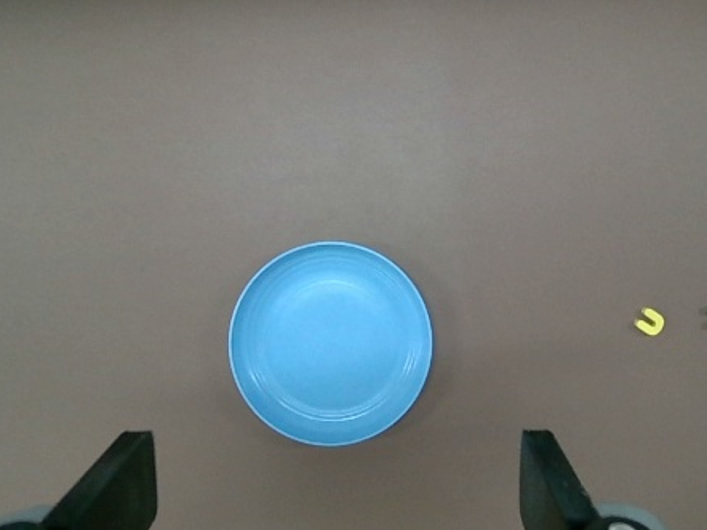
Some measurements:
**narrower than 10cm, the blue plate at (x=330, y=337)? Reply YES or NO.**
NO

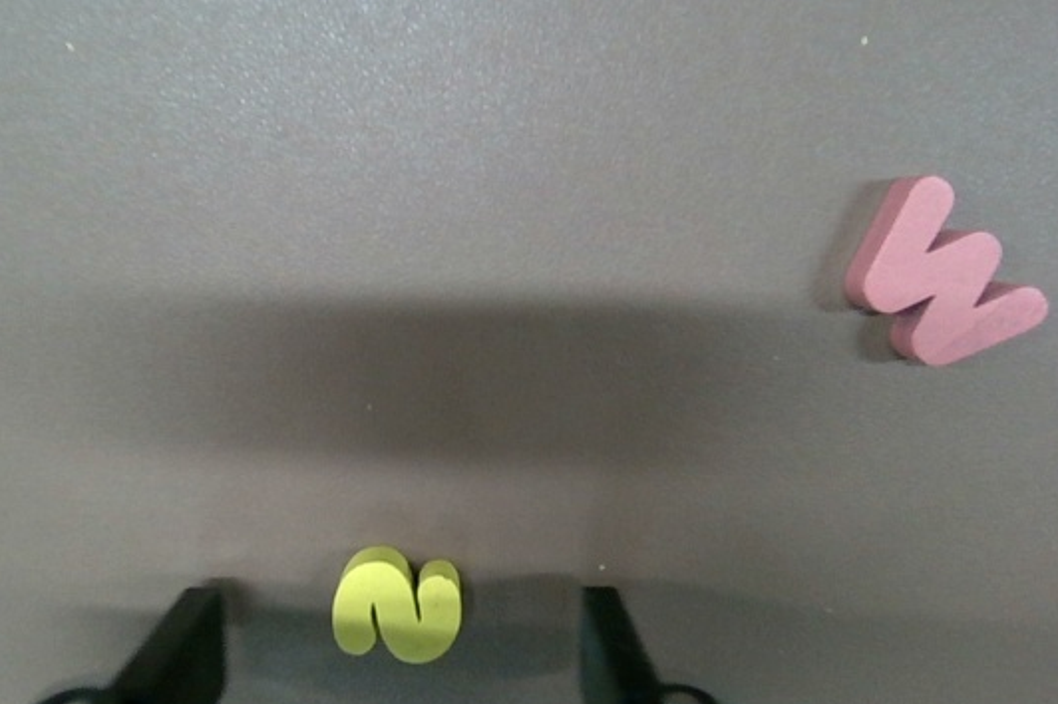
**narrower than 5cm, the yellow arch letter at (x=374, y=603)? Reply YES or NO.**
YES

